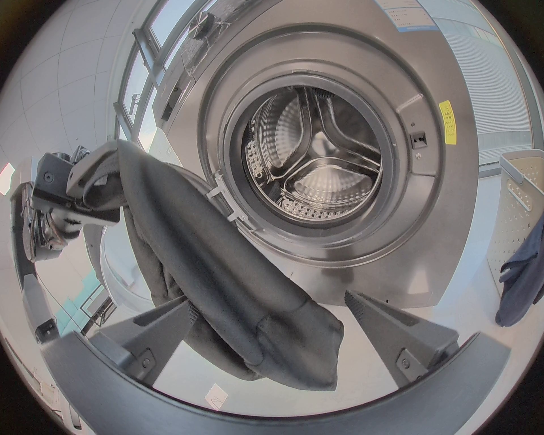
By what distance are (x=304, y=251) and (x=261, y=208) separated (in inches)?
6.12

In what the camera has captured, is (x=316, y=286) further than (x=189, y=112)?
Yes

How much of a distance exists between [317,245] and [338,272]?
0.317 ft

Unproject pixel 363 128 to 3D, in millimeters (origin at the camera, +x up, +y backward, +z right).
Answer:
(272, -369, 280)

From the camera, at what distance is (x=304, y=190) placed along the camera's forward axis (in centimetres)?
59.0

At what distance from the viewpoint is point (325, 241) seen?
11.83 inches

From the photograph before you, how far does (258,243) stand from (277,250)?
0.063 metres

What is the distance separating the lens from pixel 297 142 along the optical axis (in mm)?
488

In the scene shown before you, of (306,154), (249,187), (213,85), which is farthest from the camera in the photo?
(306,154)

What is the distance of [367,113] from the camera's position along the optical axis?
14.3 cm

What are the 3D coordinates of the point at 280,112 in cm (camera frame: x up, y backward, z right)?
(37.6, -46.2, 2.9)

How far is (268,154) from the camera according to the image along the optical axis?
1.877 feet

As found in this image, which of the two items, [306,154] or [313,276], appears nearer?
[313,276]

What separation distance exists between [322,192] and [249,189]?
30.7 cm

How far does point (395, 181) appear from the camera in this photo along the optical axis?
0.172 metres

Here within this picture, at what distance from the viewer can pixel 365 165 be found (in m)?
0.422

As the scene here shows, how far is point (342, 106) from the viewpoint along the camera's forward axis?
35.8 cm

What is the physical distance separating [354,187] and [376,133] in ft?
1.201

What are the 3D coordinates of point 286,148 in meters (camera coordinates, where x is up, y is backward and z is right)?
(0.258, -0.528, 0.052)

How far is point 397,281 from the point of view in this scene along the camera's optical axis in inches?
10.29

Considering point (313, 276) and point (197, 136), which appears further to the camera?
point (313, 276)

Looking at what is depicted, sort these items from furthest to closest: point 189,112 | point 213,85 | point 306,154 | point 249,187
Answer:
point 306,154
point 249,187
point 189,112
point 213,85

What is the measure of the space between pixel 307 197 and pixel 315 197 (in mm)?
35
